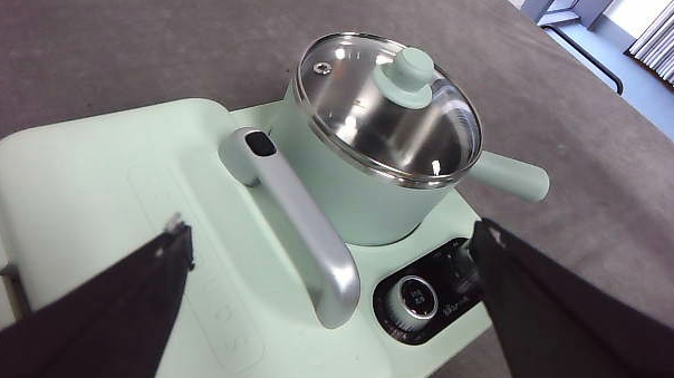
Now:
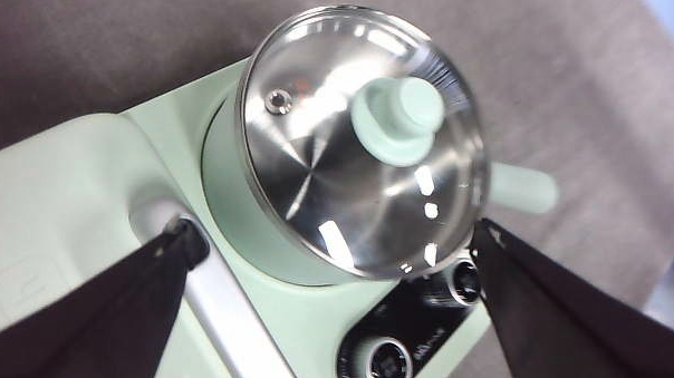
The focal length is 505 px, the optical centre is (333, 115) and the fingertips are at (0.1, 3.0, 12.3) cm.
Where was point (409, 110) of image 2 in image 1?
[409, 59]
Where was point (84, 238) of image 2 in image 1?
[187, 158]
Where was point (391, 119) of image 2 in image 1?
[399, 70]
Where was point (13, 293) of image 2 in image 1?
[141, 181]
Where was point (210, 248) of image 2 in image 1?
[276, 149]
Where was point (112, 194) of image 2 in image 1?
[207, 138]
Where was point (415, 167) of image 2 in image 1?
[427, 112]
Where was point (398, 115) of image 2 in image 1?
[403, 63]
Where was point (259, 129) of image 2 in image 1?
[311, 81]
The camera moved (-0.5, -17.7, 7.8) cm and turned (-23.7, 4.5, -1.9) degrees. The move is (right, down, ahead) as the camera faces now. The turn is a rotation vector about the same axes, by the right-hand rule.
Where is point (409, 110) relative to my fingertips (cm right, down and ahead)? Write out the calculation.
Match in image 1: (409, 59)
Lens distortion: small
Corrected for the turn = (409, 59) rotated by (23.7, -4.5, 1.9) degrees = (382, -173)
Parallax in y = -173 − 110 = -283 px
Pixels from centre = -173 − 115 = -288 px
Depth = (focal length × move down − pixels from centre × move ahead) ÷ parallax = (505 × (-17.7) − (-288) × 7.8) ÷ (-283) = (-8938.5 − (-2246.4)) ÷ (-283) = -6692.1 ÷ (-283) = 23.6 cm
Right of the camera = (x − centre x) × depth ÷ focal length = (409 − 333) × 23.6 ÷ 505 = 3.6 cm
Down from the camera = (y − centre y) × depth ÷ focal length = (110 − 115) × 23.6 ÷ 505 = -0.2 cm
Offset = (right, down, depth) − fingertips = (3.6, -0.2, 23.6) − (0.1, 3.0, 12.3) = (3.5, -3.2, 11.3) cm
If I closed now, would that point be between the fingertips? no
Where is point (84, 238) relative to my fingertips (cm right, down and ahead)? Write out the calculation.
Match in image 1: (187, 158)
Lens distortion: small
Corrected for the turn = (187, 158) rotated by (23.7, -4.5, 1.9) degrees = (135, -65)
Parallax in y = -65 − 238 = -303 px
Pixels from centre = -65 − 115 = -180 px
Depth = (focal length × move down − pixels from centre × move ahead) ÷ parallax = (505 × (-17.7) − (-180) × 7.8) ÷ (-303) = (-8938.5 − (-1404)) ÷ (-303) = -7534.5 ÷ (-303) = 24.9 cm
Right of the camera = (x − centre x) × depth ÷ focal length = (84 − 333) × 24.9 ÷ 505 = -12.3 cm
Down from the camera = (y − centre y) × depth ÷ focal length = (238 − 115) × 24.9 ÷ 505 = 6.1 cm
Offset = (right, down, depth) − fingertips = (-12.3, 6.1, 24.9) − (0.1, 3.0, 12.3) = (-12.4, 3.1, 12.6) cm
If I closed now, would that point be between the fingertips? no
